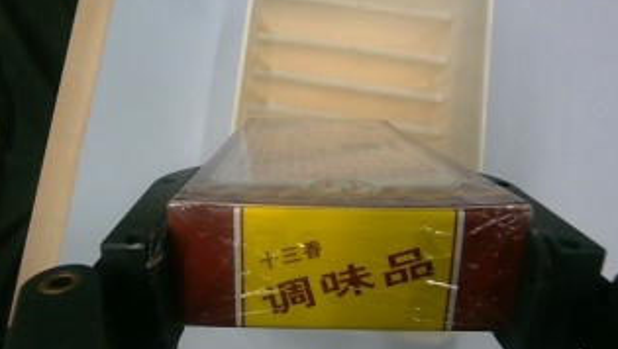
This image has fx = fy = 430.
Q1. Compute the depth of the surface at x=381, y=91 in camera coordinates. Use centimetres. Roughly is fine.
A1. about 28 centimetres

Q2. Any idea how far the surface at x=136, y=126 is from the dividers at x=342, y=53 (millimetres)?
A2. about 161 millimetres

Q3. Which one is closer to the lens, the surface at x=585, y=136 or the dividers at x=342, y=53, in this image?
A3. the dividers at x=342, y=53

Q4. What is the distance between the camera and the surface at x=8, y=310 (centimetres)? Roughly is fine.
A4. about 35 centimetres

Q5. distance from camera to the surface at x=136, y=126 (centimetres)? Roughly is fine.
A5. about 31 centimetres

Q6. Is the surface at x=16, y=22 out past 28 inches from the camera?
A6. no

